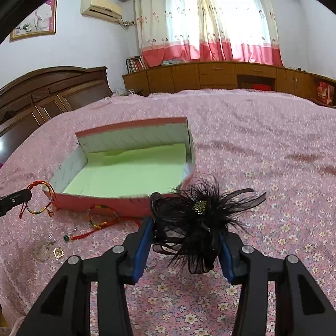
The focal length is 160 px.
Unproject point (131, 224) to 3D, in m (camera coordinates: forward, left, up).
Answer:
(0.208, 0.051, -0.077)

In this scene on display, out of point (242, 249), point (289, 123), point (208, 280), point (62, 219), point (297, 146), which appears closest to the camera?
point (242, 249)

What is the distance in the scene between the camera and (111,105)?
105.1 cm

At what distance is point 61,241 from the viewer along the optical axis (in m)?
0.197

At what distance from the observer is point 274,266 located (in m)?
0.054

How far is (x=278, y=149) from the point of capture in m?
0.266

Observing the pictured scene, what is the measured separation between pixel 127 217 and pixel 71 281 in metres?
0.168

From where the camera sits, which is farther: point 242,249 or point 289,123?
point 289,123

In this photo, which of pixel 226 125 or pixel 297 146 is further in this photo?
pixel 226 125

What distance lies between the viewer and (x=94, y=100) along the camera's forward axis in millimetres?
1434

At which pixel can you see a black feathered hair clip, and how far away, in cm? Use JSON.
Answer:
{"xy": [197, 214], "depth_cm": 9.4}

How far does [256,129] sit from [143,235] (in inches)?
14.65

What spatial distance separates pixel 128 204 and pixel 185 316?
0.144 m

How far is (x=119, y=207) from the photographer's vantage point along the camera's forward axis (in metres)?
0.200

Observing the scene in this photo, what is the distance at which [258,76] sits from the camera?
1.689m

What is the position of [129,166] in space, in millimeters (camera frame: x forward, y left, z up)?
(324, 80, 5)

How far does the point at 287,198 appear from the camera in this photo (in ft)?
0.566

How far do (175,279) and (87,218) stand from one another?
0.570 feet
